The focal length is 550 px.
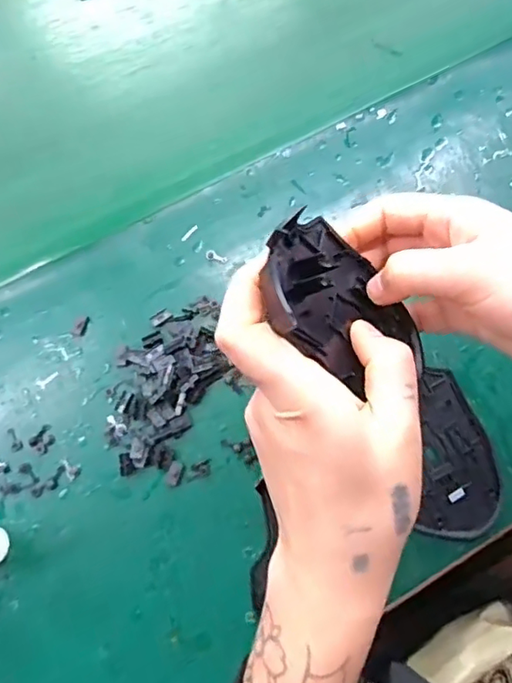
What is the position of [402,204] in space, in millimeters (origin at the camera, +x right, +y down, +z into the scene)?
(72, -67, 258)

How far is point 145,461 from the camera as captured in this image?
1.201 ft

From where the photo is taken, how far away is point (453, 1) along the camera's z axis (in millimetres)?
425

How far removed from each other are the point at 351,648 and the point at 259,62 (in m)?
0.396

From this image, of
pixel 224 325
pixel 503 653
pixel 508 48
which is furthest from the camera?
pixel 508 48

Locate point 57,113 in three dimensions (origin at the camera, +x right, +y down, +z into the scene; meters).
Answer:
(-0.158, -0.183, 0.432)

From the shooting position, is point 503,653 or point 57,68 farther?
point 57,68

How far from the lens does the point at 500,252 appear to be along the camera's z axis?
0.227m

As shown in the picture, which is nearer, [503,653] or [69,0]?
[503,653]

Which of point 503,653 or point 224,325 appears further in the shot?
point 503,653

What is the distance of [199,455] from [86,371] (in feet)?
0.306

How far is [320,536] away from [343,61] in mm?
355

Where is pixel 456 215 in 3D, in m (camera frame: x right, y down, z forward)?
(0.092, -0.058, 0.241)

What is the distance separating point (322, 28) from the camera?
0.421m

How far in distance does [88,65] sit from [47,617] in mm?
390

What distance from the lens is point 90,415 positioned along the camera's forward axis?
1.239ft

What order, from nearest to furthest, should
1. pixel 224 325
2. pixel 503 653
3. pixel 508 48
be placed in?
1. pixel 224 325
2. pixel 503 653
3. pixel 508 48

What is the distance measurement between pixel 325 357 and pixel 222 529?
17.7 centimetres

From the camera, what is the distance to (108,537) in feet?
1.205

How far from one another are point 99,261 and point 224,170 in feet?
0.372

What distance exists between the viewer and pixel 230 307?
0.223 metres

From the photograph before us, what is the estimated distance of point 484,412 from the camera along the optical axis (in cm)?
36.7

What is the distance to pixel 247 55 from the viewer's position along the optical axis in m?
0.425
